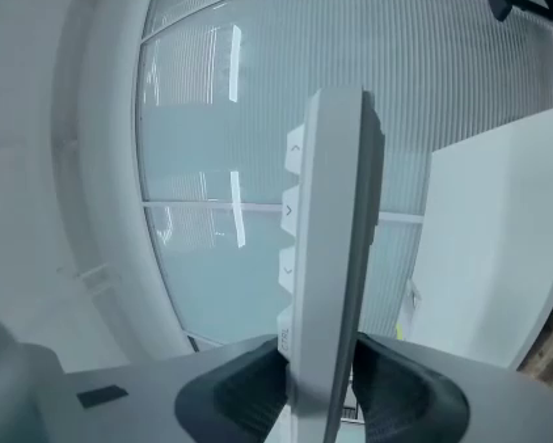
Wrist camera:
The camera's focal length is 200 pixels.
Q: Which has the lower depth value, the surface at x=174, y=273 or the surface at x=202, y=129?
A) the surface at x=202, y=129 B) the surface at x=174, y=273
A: A) the surface at x=202, y=129
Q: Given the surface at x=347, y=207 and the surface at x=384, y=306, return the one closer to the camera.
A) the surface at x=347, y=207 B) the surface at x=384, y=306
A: A) the surface at x=347, y=207
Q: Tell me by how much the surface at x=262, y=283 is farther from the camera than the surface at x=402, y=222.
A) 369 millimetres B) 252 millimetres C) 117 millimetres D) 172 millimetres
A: B) 252 millimetres
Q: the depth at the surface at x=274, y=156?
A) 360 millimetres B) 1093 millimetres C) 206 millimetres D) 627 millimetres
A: D) 627 millimetres
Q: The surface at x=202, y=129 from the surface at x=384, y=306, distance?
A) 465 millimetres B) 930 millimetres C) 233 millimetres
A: B) 930 millimetres
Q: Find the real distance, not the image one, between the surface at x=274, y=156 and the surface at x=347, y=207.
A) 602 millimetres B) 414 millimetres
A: A) 602 millimetres
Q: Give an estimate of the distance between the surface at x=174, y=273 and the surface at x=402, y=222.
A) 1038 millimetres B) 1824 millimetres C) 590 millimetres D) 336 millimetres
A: A) 1038 millimetres
